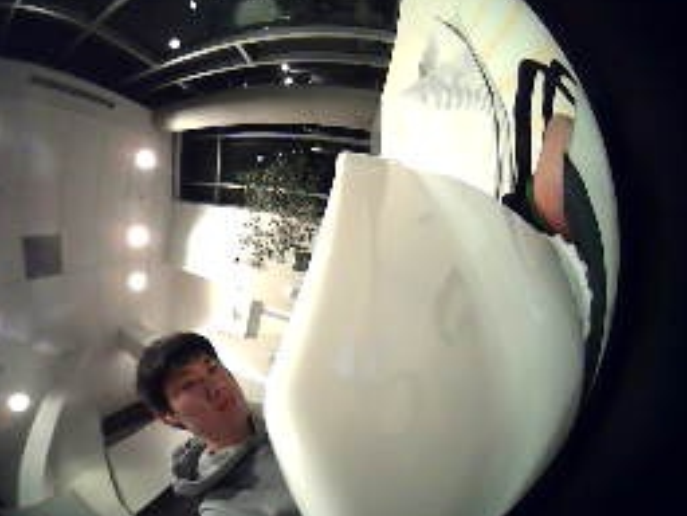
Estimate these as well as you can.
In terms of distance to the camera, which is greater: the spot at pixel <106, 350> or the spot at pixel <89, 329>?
The spot at pixel <106, 350>

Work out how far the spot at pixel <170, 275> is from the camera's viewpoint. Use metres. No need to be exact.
3.5 m

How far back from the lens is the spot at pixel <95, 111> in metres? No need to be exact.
1.1 m

